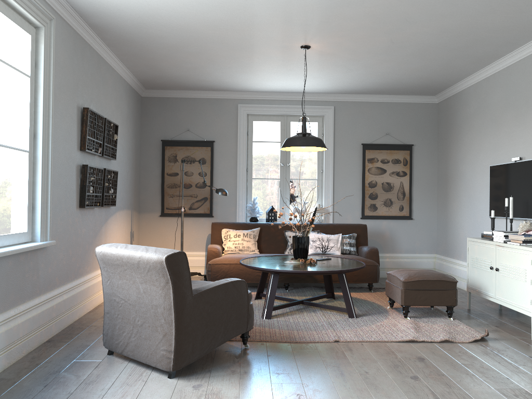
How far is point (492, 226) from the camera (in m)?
4.564
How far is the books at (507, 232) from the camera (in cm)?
439.8
